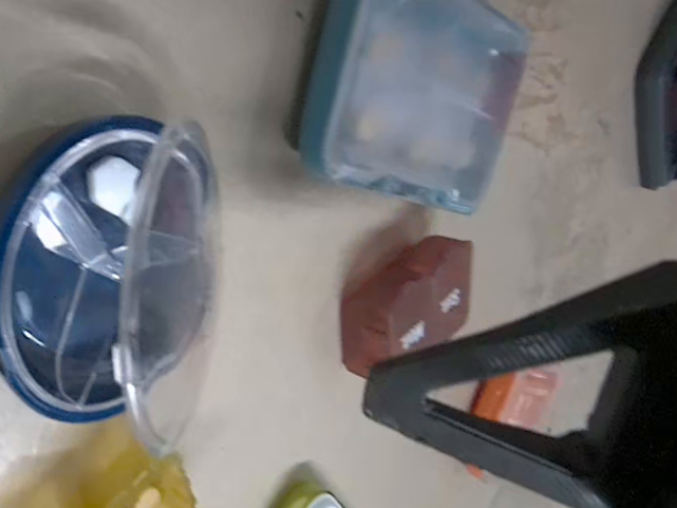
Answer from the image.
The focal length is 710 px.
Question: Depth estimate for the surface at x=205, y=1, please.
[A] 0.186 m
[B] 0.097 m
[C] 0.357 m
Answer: A

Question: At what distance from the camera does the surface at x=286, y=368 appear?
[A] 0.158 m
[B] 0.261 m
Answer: B

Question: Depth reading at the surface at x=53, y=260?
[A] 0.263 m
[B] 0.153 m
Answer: B

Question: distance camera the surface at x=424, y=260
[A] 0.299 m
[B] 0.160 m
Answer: A

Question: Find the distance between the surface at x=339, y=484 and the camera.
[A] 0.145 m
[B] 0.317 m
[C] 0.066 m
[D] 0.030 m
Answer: B

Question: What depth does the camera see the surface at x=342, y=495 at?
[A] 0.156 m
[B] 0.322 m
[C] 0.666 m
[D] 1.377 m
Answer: B

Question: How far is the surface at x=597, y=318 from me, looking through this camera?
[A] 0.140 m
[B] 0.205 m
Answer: B

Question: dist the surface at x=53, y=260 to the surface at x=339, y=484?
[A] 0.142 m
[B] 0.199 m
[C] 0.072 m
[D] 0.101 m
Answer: B

